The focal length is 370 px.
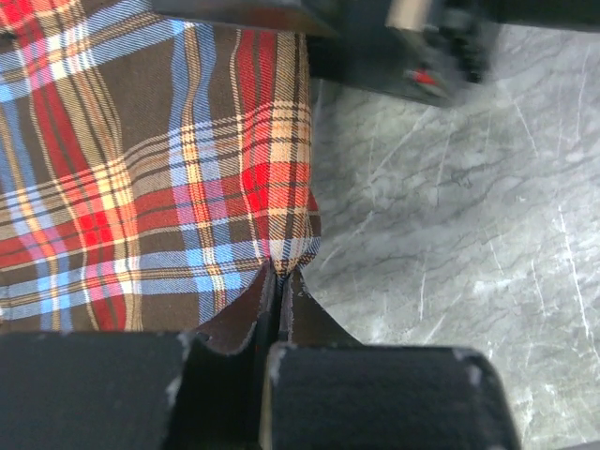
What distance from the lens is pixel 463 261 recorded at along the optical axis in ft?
0.722

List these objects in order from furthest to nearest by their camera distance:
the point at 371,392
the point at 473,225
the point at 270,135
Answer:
the point at 473,225
the point at 270,135
the point at 371,392

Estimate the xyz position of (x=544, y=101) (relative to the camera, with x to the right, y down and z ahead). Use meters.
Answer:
(0.135, -0.069, 0.200)

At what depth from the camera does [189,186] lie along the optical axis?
7.40 inches

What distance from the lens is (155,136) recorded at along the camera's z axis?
19.1 centimetres

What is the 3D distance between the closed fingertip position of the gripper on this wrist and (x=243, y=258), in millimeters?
38

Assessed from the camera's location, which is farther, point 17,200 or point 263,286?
point 17,200

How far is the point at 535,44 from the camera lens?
19.4cm

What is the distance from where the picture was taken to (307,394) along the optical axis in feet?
0.099

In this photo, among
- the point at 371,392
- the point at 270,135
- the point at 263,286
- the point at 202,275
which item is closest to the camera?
the point at 371,392

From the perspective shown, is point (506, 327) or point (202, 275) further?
point (506, 327)

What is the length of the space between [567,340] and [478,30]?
218 mm

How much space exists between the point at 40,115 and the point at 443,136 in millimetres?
226

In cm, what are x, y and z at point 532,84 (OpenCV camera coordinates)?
(12.8, -7.8, 19.8)

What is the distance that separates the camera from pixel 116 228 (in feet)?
0.702

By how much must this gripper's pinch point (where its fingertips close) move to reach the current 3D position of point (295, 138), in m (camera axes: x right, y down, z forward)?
(0.005, -0.054, 0.002)

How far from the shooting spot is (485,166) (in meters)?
0.208

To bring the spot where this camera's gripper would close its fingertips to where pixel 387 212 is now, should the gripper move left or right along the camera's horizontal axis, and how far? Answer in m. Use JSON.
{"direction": "right", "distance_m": 0.058}

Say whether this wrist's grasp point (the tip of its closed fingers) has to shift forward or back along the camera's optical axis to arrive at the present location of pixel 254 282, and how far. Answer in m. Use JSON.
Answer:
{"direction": "back", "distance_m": 0.030}

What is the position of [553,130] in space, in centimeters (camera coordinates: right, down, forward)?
(14.3, -5.4, 20.3)

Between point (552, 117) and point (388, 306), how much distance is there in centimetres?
14.1

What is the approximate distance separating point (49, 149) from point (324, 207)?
0.161 metres

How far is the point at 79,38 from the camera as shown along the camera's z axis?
7.36 inches

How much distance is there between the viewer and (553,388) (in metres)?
0.237

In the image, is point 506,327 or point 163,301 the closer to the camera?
point 163,301

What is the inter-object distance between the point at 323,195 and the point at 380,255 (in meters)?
0.050

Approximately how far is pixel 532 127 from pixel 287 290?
178 millimetres
